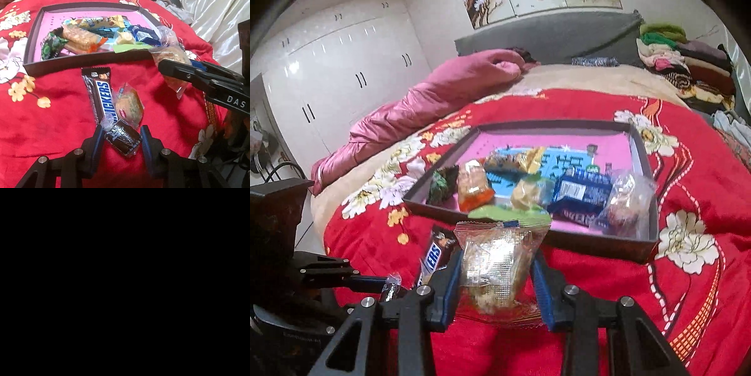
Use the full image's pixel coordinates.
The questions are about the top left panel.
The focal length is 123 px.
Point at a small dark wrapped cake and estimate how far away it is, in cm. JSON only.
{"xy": [123, 139], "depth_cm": 10.5}
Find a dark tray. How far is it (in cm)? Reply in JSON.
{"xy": [32, 47], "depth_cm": 15.5}
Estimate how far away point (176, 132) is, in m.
0.168
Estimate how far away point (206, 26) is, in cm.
102.0
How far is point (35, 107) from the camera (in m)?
0.121
